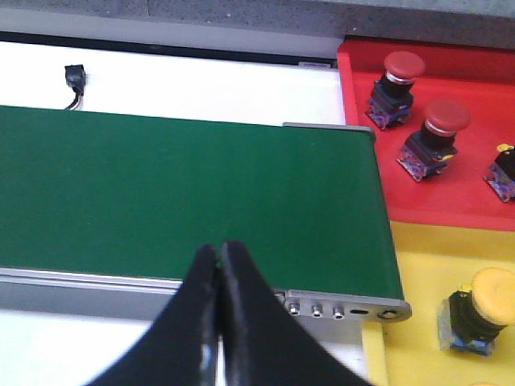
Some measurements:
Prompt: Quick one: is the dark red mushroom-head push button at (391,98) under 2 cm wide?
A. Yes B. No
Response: B. No

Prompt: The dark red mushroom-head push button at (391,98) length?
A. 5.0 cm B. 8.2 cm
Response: B. 8.2 cm

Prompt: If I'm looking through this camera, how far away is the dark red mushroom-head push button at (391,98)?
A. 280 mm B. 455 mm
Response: B. 455 mm

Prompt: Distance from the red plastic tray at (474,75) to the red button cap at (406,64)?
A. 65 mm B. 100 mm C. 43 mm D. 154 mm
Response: D. 154 mm

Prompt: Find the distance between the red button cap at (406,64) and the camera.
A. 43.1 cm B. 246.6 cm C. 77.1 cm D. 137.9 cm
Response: A. 43.1 cm

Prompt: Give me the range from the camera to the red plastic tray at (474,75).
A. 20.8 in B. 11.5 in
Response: A. 20.8 in

